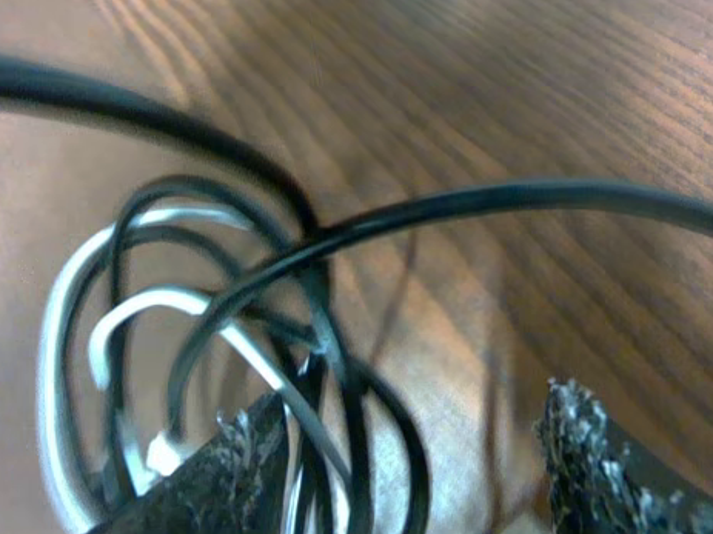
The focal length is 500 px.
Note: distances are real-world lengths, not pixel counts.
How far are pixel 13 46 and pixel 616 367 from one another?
37.8 cm

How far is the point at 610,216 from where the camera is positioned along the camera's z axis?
15.5cm

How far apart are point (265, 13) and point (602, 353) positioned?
21.7 centimetres

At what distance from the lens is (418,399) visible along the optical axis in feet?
0.534

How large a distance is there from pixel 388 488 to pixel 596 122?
0.141m

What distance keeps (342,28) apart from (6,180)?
20.1cm

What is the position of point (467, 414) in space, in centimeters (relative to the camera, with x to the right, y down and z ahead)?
(3.5, 4.7, 15.5)

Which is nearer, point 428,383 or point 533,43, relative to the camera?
point 428,383

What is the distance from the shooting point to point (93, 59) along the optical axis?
0.289 metres

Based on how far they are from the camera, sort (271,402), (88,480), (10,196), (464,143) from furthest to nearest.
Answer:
(10,196)
(88,480)
(464,143)
(271,402)

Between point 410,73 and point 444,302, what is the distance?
0.098m

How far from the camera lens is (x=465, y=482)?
0.492ft

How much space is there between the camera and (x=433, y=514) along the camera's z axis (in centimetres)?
15.1

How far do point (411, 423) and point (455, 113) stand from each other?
0.115 m

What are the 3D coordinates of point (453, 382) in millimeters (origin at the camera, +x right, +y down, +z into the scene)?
(32, 37, 160)

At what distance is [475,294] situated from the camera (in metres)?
0.165

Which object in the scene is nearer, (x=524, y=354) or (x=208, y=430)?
(x=524, y=354)

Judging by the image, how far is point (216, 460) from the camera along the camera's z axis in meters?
0.071

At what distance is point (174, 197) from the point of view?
9.13 inches

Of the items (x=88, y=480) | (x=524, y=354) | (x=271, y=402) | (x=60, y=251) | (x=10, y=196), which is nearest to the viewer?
(x=271, y=402)

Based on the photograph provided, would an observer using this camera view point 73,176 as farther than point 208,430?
Yes

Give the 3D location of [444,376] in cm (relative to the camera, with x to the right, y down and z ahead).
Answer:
(2.9, 3.6, 16.2)

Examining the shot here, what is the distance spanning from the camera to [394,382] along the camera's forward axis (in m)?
0.168
